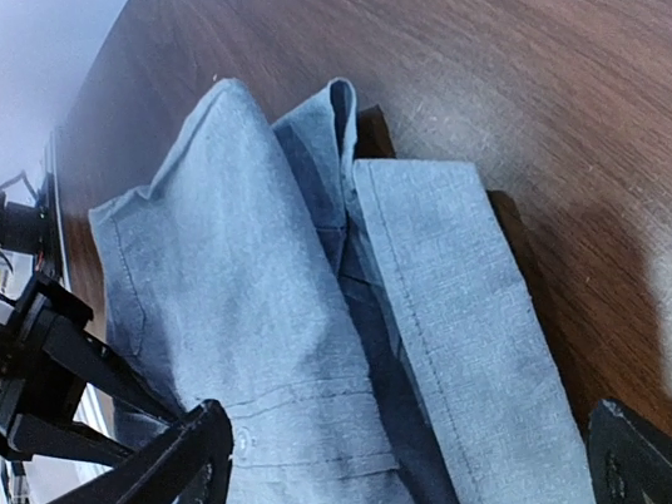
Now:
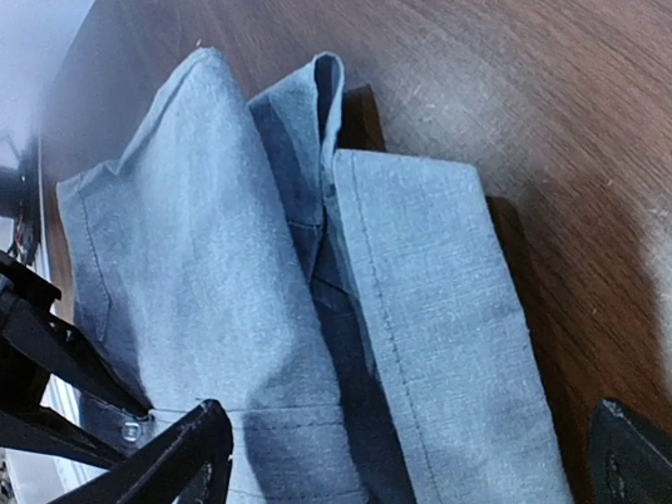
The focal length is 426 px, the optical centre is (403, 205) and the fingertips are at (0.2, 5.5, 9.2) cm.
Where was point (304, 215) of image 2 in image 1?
[328, 220]
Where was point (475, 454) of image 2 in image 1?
[494, 413]
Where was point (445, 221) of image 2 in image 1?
[452, 210]
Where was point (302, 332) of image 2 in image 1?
[333, 313]
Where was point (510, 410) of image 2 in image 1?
[521, 368]
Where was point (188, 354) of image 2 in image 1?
[227, 351]
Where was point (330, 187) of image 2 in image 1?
[351, 192]
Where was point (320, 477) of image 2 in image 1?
[354, 439]
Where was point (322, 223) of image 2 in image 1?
[345, 225]
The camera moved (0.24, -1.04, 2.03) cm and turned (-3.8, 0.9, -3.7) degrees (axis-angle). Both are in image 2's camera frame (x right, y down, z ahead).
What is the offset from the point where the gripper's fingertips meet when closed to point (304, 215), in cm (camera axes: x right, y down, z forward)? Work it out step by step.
Same point in image 1: (328, 220)
Lens distortion: small
With the camera's turn undone = (328, 220) rotated by (3.8, -0.9, 3.7) degrees = (321, 187)
Disparity in y = 187 − 215 = -28 px
Pixels from centre = 187 − 205 = -18 px
Depth = (focal length × move down − pixels from centre × move ahead) / disparity = (426 × (-1.04) − (-18) × 2.03) / (-28) = (-443.04 − (-36.54)) / (-28) = -406.5 / (-28) = 14.5 cm
Right of the camera = (x − centre x) × depth / focal length = (304 − 403) × 14.5 / 426 = -3.4 cm
Down from the camera = (y − centre y) × depth / focal length = (215 − 205) × 14.5 / 426 = 0.3 cm
From the fingertips = (right, down, depth) − fingertips = (-3.4, 0.3, 14.5) − (0.2, 5.5, 9.2) = (-3.6, -5.2, 5.3) cm
Between the fingers? no
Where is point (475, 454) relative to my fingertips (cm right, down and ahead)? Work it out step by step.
Same point in image 1: (494, 413)
Lens distortion: too large to triangulate
Depth by eye ≈ 9.8 cm
Right of the camera ≈ 1.9 cm
Down from the camera ≈ 6.5 cm
From the fingertips = (right, down, depth) − fingertips = (1.9, 6.5, 9.8) − (0.2, 5.5, 9.2) = (1.7, 1.0, 0.6) cm
Between the fingers? maybe
